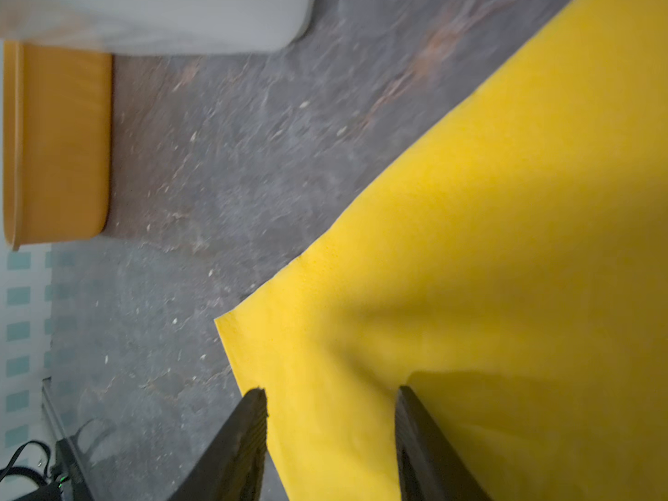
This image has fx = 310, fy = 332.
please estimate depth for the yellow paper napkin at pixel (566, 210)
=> ~6.9 centimeters.
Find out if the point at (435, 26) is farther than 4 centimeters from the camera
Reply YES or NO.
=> YES.
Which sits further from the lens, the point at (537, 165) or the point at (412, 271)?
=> The point at (412, 271).
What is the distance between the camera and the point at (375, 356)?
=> ~10.2 centimeters.
